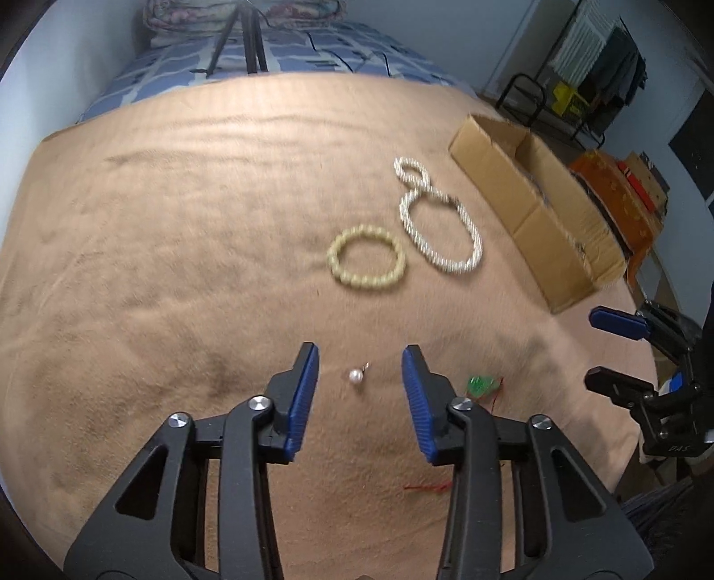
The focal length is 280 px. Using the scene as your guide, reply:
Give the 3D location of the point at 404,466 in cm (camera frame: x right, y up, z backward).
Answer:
(3.0, -11.9, -14.7)

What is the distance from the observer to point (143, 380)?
0.131m

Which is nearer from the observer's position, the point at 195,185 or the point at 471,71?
the point at 195,185

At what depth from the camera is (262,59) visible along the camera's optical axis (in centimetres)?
37.1

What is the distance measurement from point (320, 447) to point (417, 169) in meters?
0.284

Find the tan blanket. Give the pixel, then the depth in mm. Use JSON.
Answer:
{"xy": [178, 267], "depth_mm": 174}

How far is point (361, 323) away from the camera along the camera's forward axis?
0.188m

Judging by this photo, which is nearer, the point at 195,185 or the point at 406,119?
the point at 195,185

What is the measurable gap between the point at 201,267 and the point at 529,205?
30.0 centimetres

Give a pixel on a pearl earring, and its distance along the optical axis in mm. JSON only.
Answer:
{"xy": [355, 376], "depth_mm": 165}

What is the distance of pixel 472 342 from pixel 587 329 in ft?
0.641

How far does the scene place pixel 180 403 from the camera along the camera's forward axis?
0.133 m

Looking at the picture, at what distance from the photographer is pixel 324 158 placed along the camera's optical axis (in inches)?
10.37

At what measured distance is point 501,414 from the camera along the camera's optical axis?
0.176m

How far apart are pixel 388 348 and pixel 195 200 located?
0.662 feet

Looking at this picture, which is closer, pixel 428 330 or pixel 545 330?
pixel 428 330

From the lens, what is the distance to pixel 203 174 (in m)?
0.220

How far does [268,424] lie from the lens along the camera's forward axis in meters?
0.068

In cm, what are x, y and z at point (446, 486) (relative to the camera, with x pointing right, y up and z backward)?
(6.1, -14.0, -14.4)
